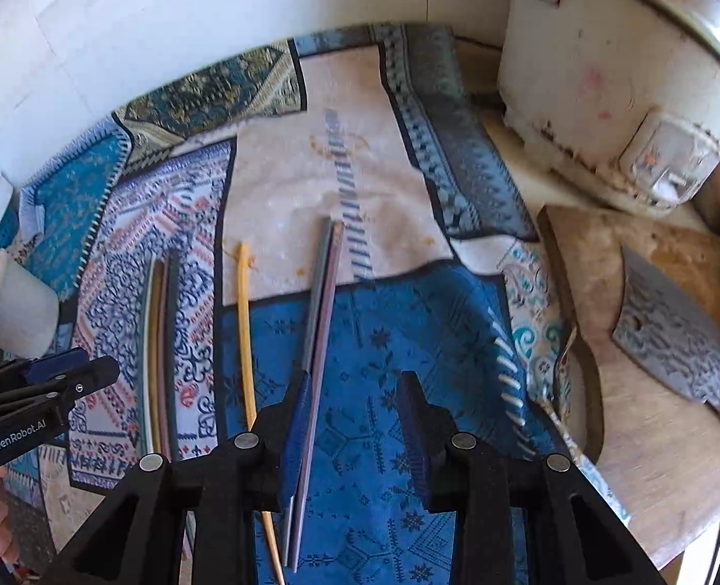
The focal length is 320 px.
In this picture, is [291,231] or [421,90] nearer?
[291,231]

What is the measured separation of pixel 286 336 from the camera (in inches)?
7.61

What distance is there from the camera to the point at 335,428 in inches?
6.63

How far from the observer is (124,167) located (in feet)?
0.961

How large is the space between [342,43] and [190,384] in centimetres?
35.7

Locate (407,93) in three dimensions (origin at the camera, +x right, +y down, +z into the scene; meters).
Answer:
(0.050, -0.205, 0.279)

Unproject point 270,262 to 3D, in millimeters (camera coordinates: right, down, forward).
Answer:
(-62, -21, 217)

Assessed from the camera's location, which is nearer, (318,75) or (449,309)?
(449,309)

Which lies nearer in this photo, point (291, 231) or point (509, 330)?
point (509, 330)

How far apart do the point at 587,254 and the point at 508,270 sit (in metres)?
0.066

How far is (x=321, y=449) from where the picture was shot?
0.164 m

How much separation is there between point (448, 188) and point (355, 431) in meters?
0.180

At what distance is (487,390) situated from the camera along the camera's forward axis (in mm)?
165

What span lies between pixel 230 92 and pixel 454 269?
0.319 m

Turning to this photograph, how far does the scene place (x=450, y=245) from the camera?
20.5cm

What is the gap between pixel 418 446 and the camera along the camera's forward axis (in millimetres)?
78

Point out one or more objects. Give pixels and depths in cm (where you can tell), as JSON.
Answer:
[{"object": "white rice cooker", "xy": [618, 76]}, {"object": "white wall", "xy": [205, 29]}, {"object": "cleaver", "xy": [670, 334]}, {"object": "yellow chopstick", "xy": [246, 334], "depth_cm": 19.1}, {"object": "wooden board", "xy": [644, 452]}]

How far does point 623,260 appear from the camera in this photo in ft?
0.592
